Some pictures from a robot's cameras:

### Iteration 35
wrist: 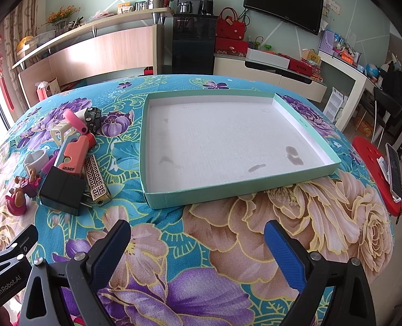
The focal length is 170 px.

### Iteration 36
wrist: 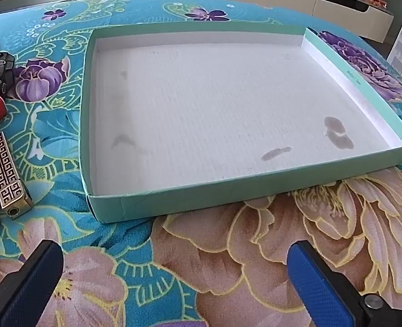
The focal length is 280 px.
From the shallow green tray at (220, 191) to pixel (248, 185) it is 1.8 cm.
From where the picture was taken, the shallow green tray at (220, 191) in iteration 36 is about 16.7 cm away.
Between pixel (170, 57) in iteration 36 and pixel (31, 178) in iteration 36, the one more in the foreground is pixel (31, 178) in iteration 36.
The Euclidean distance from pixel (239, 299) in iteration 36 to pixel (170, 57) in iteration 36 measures 25.6 cm.
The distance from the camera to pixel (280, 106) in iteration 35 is 33.7 cm.
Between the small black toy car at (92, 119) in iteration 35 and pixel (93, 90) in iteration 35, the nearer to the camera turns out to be the small black toy car at (92, 119) in iteration 35.
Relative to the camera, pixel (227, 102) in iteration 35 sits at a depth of 33.9 cm.
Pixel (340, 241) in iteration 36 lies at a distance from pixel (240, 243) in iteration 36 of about 7.4 cm.
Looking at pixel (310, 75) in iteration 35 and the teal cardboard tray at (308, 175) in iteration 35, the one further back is pixel (310, 75) in iteration 35.
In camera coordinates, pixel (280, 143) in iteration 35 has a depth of 25.6 cm.
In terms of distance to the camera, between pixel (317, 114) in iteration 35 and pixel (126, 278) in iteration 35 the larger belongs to pixel (317, 114) in iteration 35.
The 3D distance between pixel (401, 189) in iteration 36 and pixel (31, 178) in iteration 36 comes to 31.6 cm.
